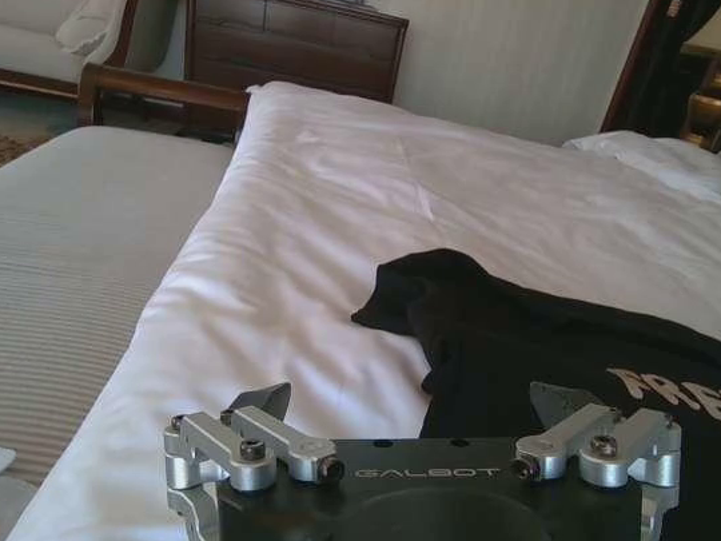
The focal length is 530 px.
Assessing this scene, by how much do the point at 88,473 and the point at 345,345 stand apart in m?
0.200

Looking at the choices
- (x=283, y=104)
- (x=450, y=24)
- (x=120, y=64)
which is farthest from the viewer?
(x=450, y=24)

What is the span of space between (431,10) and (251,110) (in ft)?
7.533

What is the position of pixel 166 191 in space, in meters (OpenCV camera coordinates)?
(-0.408, -0.166, 1.127)

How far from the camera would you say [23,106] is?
2930 millimetres

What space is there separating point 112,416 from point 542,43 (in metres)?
3.671

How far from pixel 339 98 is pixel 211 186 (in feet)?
1.528

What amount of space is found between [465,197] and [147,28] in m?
2.494

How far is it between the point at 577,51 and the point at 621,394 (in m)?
3.589

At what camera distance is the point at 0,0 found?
2.992 metres

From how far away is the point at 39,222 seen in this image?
899 millimetres

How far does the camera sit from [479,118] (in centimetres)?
355.9

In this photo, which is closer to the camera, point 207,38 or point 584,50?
point 207,38

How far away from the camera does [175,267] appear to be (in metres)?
0.554

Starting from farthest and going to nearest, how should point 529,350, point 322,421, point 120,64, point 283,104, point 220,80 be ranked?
point 220,80
point 120,64
point 283,104
point 529,350
point 322,421

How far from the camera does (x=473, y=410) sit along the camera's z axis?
14.16 inches

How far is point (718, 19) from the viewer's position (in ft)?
7.119

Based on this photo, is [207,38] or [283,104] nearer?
[283,104]

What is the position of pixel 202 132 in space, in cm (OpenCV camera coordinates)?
(-86.4, -75.4, 292.2)

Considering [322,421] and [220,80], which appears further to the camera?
[220,80]

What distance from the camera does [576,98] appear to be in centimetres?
353.9

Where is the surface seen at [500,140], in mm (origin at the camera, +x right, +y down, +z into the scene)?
(381, -353, 1419)

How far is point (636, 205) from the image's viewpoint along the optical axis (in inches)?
39.18
